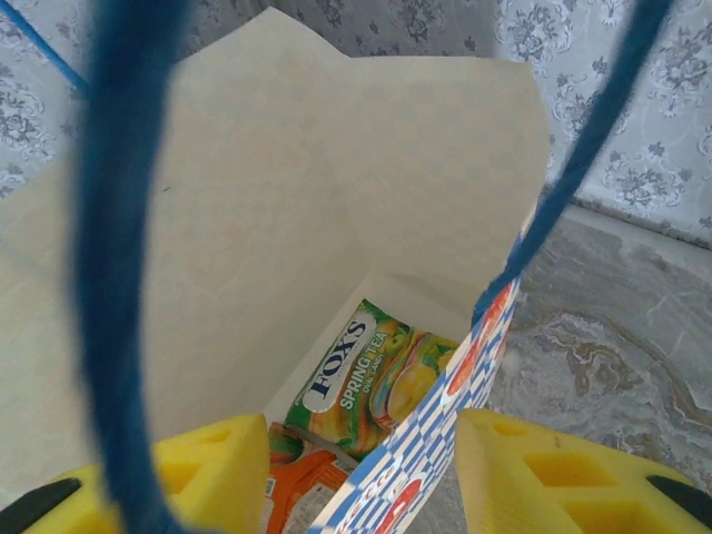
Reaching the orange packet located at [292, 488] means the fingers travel 4.8 cm to the left, 20.5 cm down and 14.4 cm forward.
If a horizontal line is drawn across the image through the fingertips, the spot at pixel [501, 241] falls above it.
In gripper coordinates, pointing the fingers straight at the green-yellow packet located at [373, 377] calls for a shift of 1.3 cm to the right and 16.5 cm down.
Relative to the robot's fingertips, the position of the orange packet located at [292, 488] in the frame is lower.
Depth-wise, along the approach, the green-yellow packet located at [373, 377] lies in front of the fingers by 21.8 cm.
